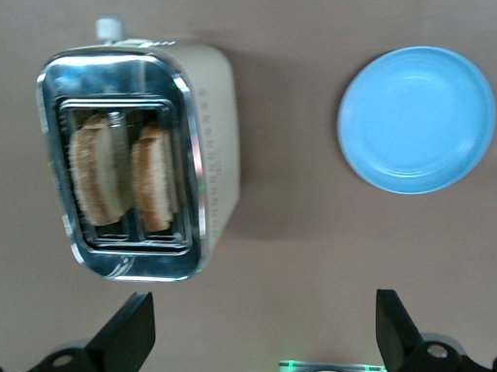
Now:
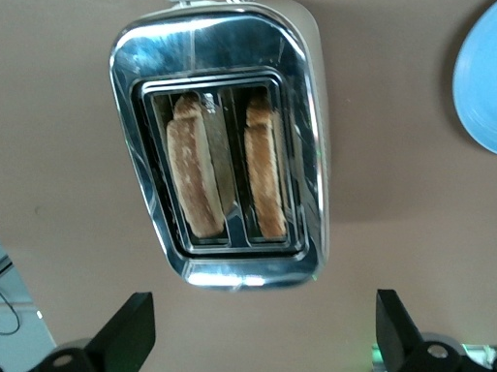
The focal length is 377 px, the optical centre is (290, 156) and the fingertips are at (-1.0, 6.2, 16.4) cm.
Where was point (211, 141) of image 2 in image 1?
[115, 150]
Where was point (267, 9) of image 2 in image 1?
[164, 53]
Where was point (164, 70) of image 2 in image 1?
[80, 91]
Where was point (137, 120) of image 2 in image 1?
[58, 128]
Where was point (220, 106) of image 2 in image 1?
[124, 122]
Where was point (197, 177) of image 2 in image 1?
[92, 174]
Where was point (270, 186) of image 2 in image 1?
[148, 186]
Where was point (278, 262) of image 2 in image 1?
[167, 256]
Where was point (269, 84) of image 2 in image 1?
[160, 109]
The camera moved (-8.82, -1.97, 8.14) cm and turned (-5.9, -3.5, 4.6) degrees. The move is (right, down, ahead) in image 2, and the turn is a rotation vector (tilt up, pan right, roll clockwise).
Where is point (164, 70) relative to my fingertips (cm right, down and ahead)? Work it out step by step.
In image 1: (80, 91)
Lens distortion: small
Corrected for the turn = (80, 91) rotated by (5.9, 3.5, -4.6) degrees = (99, 69)
Parallax in x = 99 − 164 = -65 px
Pixels from centre = 99 − 290 = -191 px
Depth = (focal length × move right − pixels from centre × move ahead) ÷ parallax = (377 × (-8.82) − (-191) × 8.14) ÷ (-65) = (-3325.14 − (-1554.74)) ÷ (-65) = -1770.4 ÷ (-65) = 27.2 cm
Right of the camera = (x − centre x) × depth ÷ focal length = (164 − 290) × 27.2 ÷ 377 = -9.1 cm
Down from the camera = (y − centre y) × depth ÷ focal length = (70 − 156) × 27.2 ÷ 377 = -6.2 cm
Offset = (right, down, depth) − fingertips = (-9.1, -6.2, 27.2) − (-1.0, 6.2, 16.4) = (-8.1, -12.4, 10.8) cm
Between the fingers? no
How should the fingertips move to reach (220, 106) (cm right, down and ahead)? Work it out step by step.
In image 1: (124, 122)
Lens distortion: small
Corrected for the turn = (124, 122) rotated by (5.9, 3.5, -4.6) degrees = (145, 96)
Parallax in x = 145 − 220 = -75 px
Pixels from centre = 145 − 290 = -145 px
Depth = (focal length × move right − pixels from centre × move ahead) ÷ parallax = (377 × (-8.82) − (-145) × 8.14) ÷ (-75) = (-3325.14 − (-1180.3)) ÷ (-75) = -2144.84 ÷ (-75) = 28.6 cm
Right of the camera = (x − centre x) × depth ÷ focal length = (220 − 290) × 28.6 ÷ 377 = -5.3 cm
Down from the camera = (y − centre y) × depth ÷ focal length = (106 − 156) × 28.6 ÷ 377 = -3.8 cm
Offset = (right, down, depth) − fingertips = (-5.3, -3.8, 28.6) − (-1.0, 6.2, 16.4) = (-4.3, -10.0, 12.2) cm
Between the fingers? no
